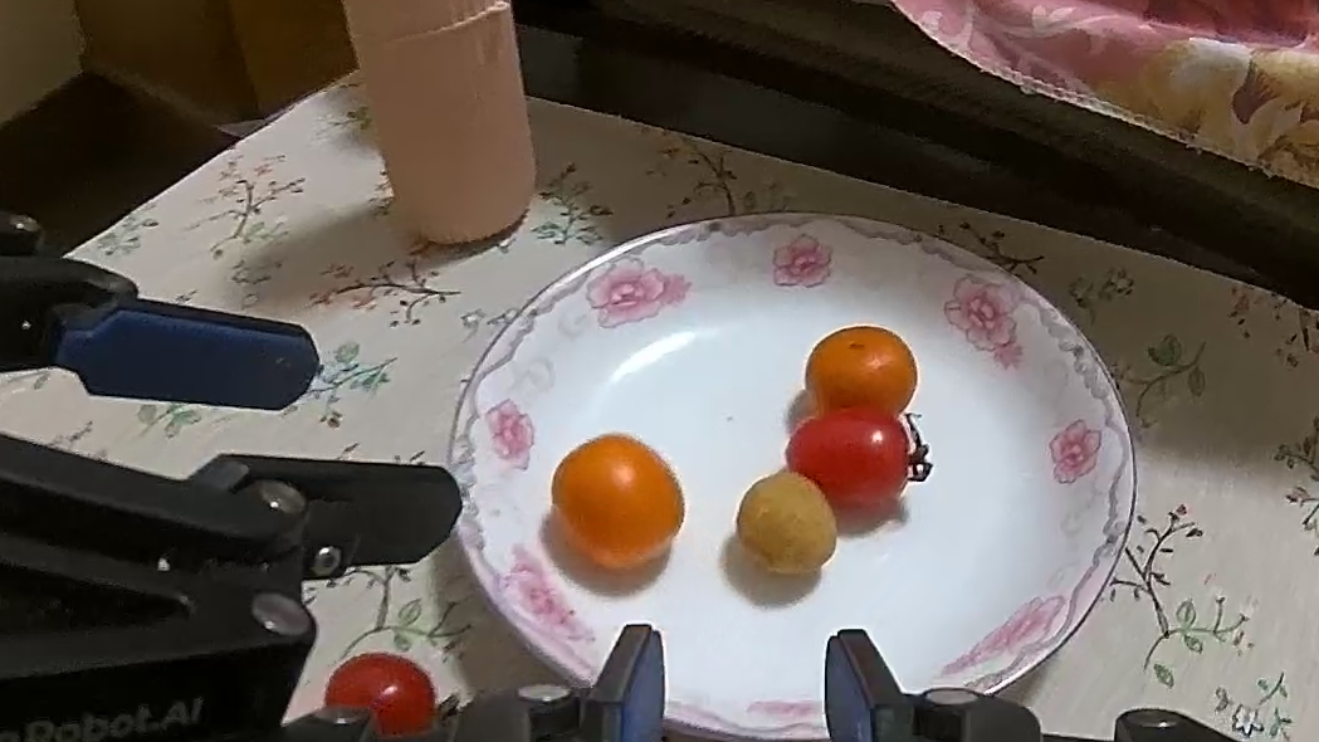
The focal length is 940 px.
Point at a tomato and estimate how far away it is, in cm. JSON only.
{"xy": [860, 362], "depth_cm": 26.4}
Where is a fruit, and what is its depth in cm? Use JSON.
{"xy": [616, 499], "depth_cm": 22.9}
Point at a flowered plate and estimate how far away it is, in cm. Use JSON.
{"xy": [679, 340], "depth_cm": 30.2}
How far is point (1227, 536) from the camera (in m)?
0.255
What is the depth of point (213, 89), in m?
0.700
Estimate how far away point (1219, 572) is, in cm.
24.7
